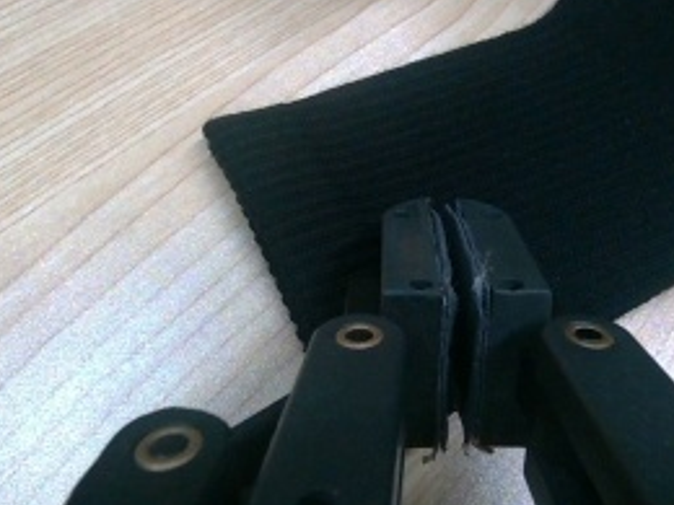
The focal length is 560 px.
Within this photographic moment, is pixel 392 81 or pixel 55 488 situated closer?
pixel 55 488

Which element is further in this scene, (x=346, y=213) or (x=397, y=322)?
(x=346, y=213)

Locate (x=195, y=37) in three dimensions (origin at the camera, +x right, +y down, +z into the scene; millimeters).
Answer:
(-35, -53, 141)

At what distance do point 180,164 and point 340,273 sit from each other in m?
0.051

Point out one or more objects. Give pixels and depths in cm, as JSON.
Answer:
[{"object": "counter", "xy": [34, 179], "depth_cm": 12.4}, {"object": "sock", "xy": [641, 141], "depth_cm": 11.2}]

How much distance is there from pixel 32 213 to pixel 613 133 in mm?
122

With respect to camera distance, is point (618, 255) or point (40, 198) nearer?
point (618, 255)

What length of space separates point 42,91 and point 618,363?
132mm

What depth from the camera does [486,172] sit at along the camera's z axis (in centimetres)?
10.6

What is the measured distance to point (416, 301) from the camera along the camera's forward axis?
2.89 inches

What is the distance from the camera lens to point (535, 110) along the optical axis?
120mm

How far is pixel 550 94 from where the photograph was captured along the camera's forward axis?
0.414 feet

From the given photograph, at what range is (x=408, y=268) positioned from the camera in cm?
7.9

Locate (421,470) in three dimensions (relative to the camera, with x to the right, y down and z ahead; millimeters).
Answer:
(15, 38, 99)

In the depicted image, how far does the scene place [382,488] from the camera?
0.049 meters

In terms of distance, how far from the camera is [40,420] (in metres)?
0.104

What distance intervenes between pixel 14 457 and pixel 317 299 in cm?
5.9

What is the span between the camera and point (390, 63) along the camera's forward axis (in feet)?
0.451
